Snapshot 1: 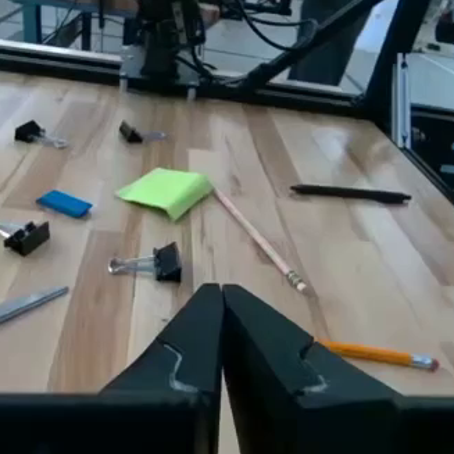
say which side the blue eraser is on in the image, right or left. Left.
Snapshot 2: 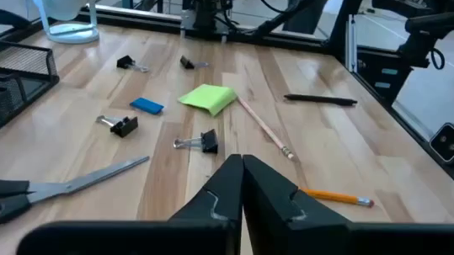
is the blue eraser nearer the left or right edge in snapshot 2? Left.
